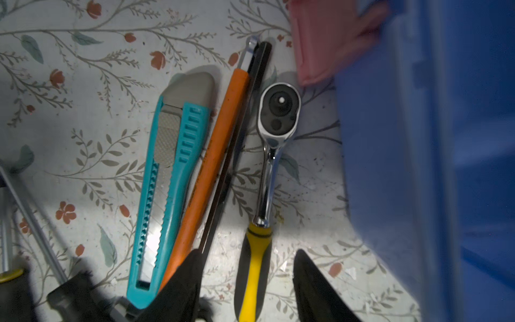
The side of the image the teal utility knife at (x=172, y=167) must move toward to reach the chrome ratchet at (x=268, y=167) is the right.
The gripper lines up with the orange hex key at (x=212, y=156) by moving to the left.
